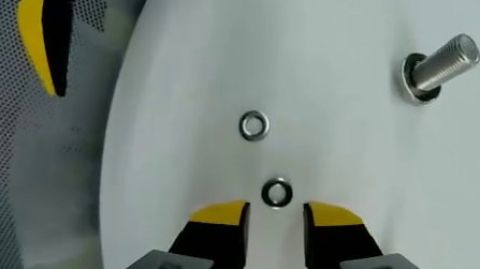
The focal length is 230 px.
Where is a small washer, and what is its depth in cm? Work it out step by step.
Position in the image: (276, 182)
Edges: (266, 204), (288, 182)
Size in pixels = sqrt((288 - 266)**2 + (204 - 182)**2) = 31 px
True size ~ 1.9 cm
Distance = focal length * true size / size in pixels = 230 * 1.9 / 31 = 14.1 cm
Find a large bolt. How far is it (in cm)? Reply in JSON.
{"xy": [424, 73], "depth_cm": 11.7}
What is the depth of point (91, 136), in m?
0.17
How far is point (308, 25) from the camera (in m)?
0.16
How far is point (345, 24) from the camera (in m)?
0.16
